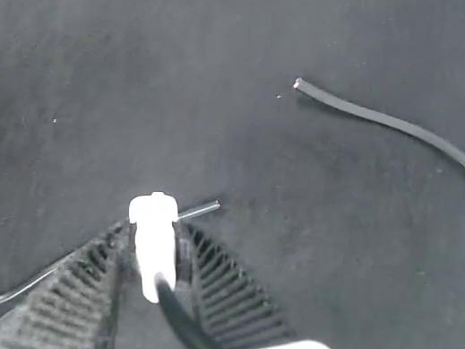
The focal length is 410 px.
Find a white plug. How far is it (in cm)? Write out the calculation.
Location: (153, 212)
Opposite edges: (135, 247), (175, 247)
Size in pixels = 175 - 135 = 40 px
True size ≈ 1.2 cm
Distance = focal length · true size / size in pixels = 410 · 1.2 / 40 = 12.3 cm
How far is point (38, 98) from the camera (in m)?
0.190
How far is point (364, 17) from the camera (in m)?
0.201
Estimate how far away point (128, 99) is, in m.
0.194
